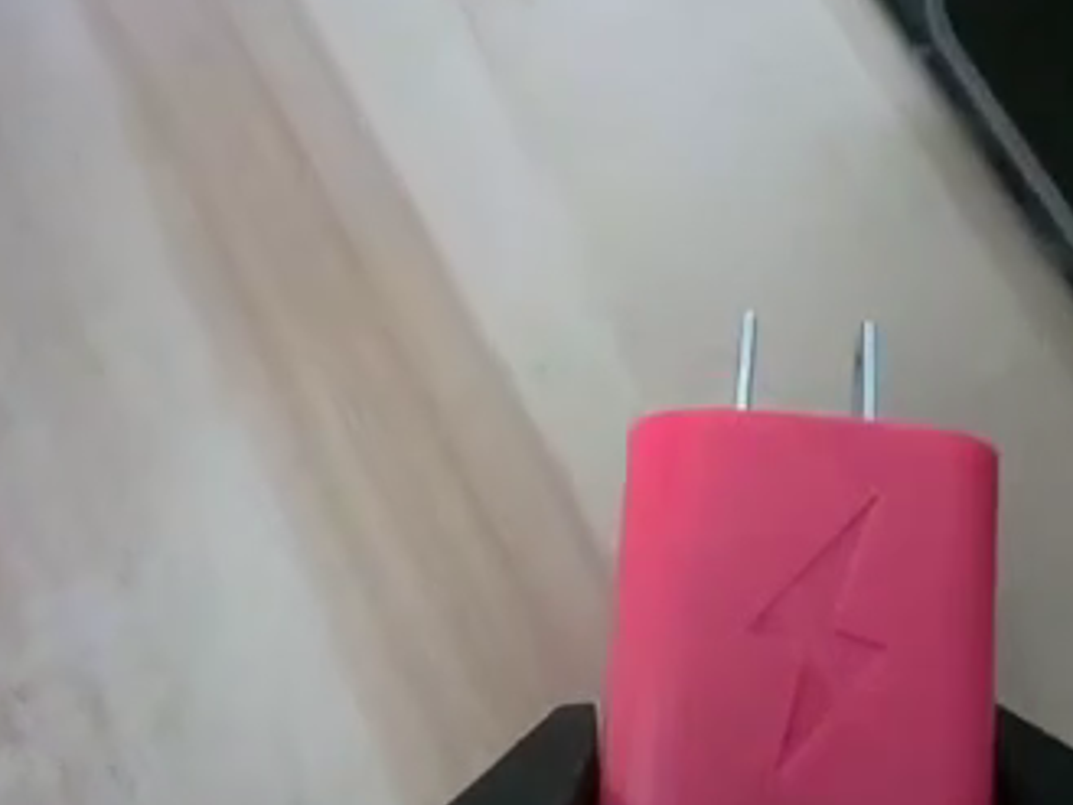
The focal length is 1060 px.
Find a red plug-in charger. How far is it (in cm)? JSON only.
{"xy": [797, 764], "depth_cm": 8.1}
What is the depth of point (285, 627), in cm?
10.9
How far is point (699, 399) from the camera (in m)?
0.116
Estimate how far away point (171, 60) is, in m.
0.128
